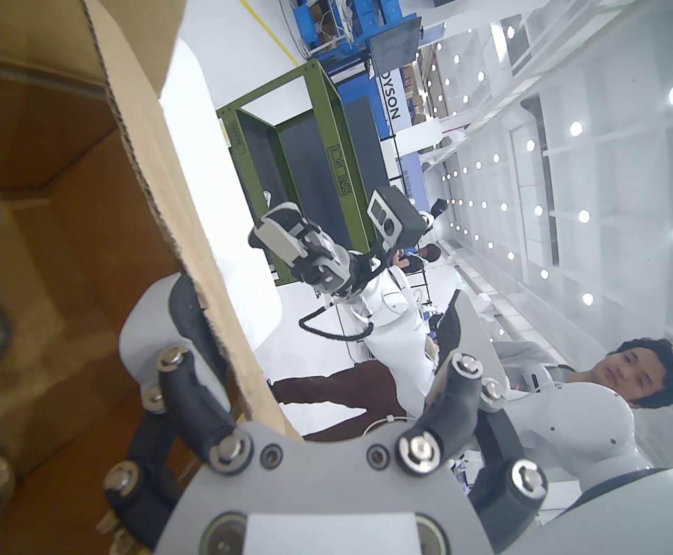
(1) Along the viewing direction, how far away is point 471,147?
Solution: It's roughly 19.9ft from the lens.
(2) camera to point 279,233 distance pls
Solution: 0.8ft.
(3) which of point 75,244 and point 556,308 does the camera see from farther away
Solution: Point 556,308 is further.
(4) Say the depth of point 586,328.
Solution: I'd estimate 13.4ft.
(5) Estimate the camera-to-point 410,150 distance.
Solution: I'd estimate 18.3ft.
